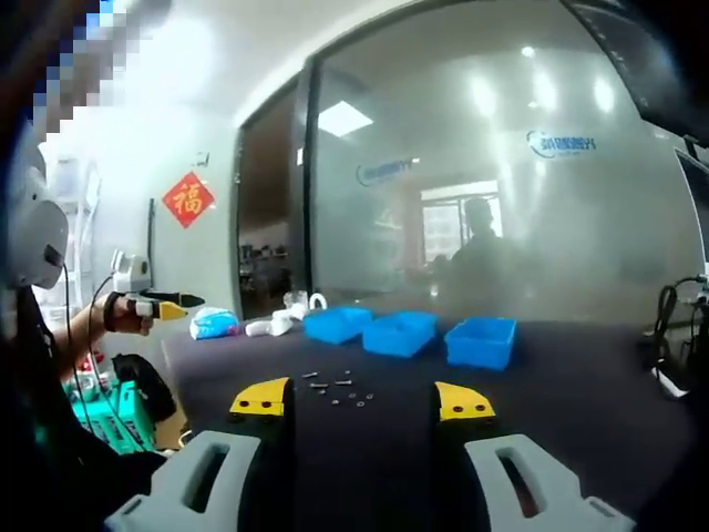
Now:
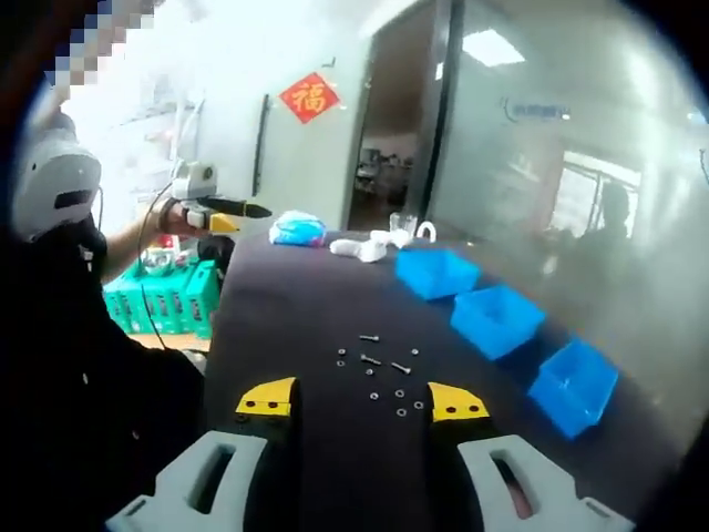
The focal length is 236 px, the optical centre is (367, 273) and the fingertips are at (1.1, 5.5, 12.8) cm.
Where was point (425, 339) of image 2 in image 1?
[352, 364]
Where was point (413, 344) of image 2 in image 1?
[344, 368]
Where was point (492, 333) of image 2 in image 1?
[401, 339]
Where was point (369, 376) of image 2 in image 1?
[323, 394]
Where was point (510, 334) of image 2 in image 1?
[416, 335]
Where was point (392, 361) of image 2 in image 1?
[335, 381]
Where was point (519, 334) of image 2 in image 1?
[423, 333]
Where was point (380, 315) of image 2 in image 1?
[309, 362]
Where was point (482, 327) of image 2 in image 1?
[392, 339]
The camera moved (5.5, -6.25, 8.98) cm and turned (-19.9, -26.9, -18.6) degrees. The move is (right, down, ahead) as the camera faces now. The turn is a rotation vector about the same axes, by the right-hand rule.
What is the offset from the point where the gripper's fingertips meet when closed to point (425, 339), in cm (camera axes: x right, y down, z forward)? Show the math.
Match in image 1: (352, 364)
Lens distortion: small
With the camera's turn undone = (352, 364) rotated by (19.9, 26.9, 18.6) degrees = (449, 290)
Disparity in y = 290 - 339 = -49 px
Pixels from centre = 290 - 273 = 17 px
Depth = (focal length * move down - pixels from centre * move ahead) / disparity = (236 * (-6.25) - 17 * 8.98) / (-49) = (-1475 - 152.66) / (-49) = -1627.66 / (-49) = 33.2 cm
Right of the camera ≈ 8.6 cm
Down from the camera ≈ 9.8 cm
From the fingertips = (right, down, depth) - fingertips = (8.6, 9.8, 33.2) - (1.1, 5.5, 12.8) = (7.5, 4.3, 20.4) cm
Would closing now pinch that exact spot? no
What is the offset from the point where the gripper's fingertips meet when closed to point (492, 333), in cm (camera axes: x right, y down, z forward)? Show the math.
Match in image 1: (401, 339)
Lens distortion: too large to triangulate
Estimated depth ≈ 29.6 cm
Right of the camera ≈ 17.8 cm
Down from the camera ≈ 8.5 cm
From the fingertips = (right, down, depth) - fingertips = (17.8, 8.5, 29.6) - (1.1, 5.5, 12.8) = (16.7, 3.0, 16.8) cm
Would closing now pinch that exact spot? no
